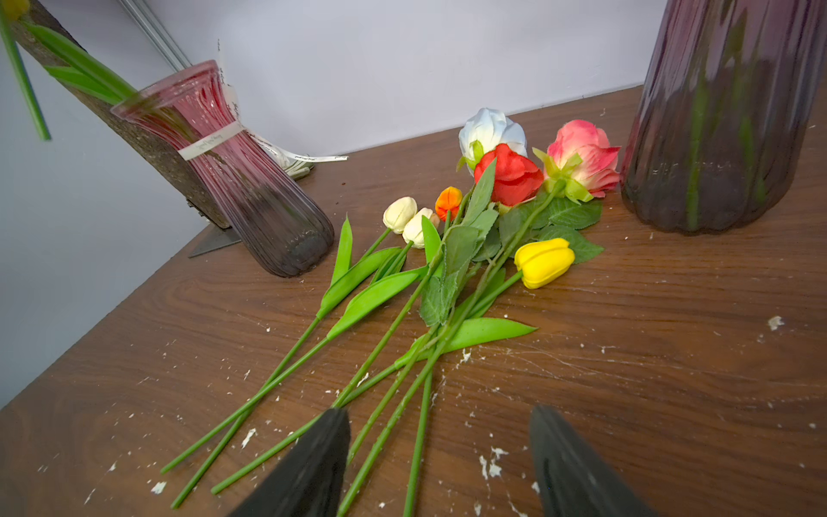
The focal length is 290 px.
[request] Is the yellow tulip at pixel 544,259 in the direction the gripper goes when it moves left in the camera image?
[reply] no
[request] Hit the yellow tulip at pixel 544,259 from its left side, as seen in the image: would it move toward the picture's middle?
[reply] no
